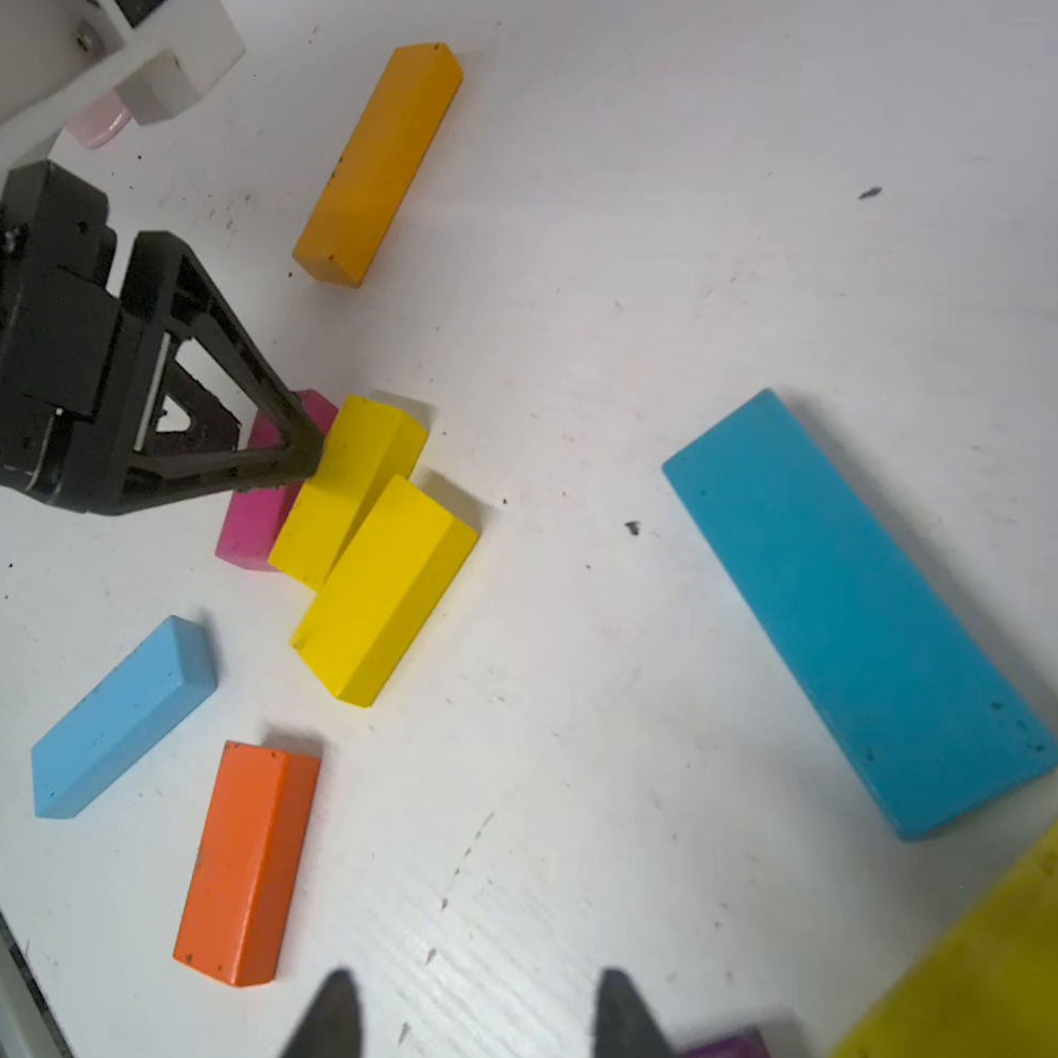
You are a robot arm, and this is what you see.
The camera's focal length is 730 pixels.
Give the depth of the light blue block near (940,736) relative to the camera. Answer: 13.1 cm
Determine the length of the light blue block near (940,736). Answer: 8.8 cm
